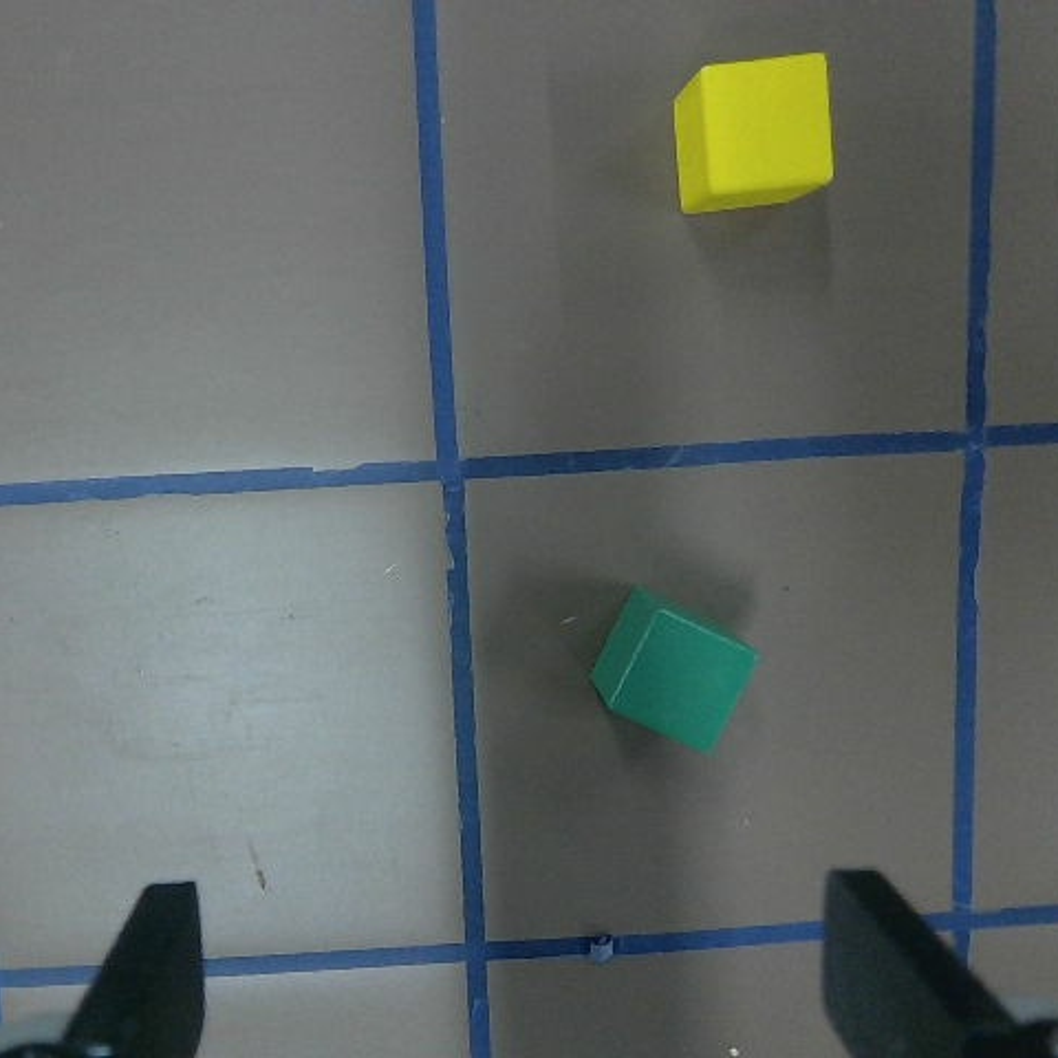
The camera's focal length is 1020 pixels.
Is the green cube at (673,668)'s width under 2 in? Answer yes or no.
no
Tell me how far into the scene the yellow cube at (754,133) sits, measured from the camera. Round it. Use a full sentence.
The distance from the camera to the yellow cube at (754,133) is 16 in.
